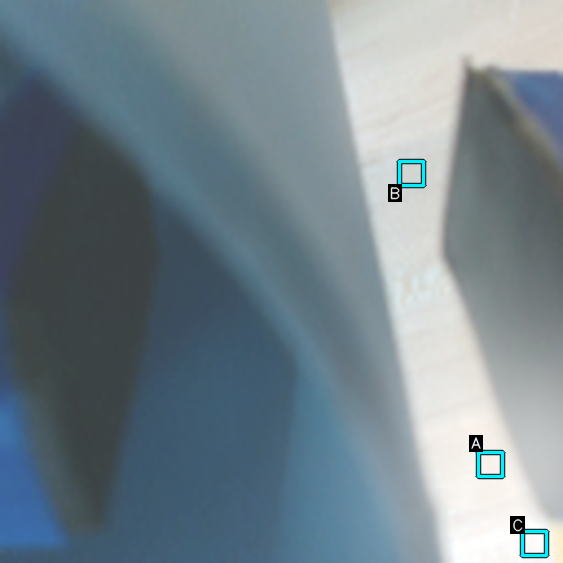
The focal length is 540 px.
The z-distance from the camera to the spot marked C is 8.0 in.
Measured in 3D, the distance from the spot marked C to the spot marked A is 1.6 in.
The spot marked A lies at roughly 7.2 in from the camera.
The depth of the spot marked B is 5.3 in.
